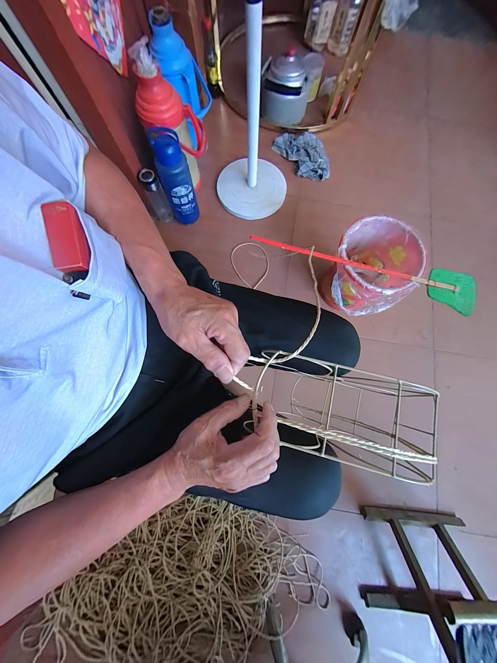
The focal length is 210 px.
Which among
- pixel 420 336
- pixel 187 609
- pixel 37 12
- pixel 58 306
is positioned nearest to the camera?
pixel 58 306

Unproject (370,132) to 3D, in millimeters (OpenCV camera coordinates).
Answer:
(599, -977, 1038)

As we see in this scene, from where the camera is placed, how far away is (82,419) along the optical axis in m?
0.257

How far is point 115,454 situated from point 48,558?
10.4cm

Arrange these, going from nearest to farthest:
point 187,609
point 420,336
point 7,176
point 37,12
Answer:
point 7,176 → point 37,12 → point 187,609 → point 420,336

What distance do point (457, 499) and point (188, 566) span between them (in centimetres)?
89.3

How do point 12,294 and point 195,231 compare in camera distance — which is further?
point 195,231

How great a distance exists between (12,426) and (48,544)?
0.146 m

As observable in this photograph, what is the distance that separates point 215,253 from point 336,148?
80.1cm

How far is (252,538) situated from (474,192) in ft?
5.401

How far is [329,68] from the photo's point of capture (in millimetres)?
1139

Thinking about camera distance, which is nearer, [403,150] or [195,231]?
[195,231]

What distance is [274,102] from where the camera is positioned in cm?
92.3

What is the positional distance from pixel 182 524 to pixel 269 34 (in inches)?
92.80

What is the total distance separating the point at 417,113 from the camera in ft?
3.362

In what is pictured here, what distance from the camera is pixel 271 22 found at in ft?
3.723

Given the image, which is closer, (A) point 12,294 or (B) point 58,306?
(A) point 12,294

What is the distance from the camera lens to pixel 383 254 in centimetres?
72.7

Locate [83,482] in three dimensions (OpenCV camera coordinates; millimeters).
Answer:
(-229, 210, 293)

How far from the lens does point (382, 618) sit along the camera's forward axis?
619 millimetres

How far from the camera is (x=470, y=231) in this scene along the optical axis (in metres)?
0.901

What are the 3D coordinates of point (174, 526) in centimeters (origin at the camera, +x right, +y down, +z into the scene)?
(-22.8, 60.2, 65.2)

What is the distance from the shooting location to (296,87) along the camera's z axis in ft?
2.836
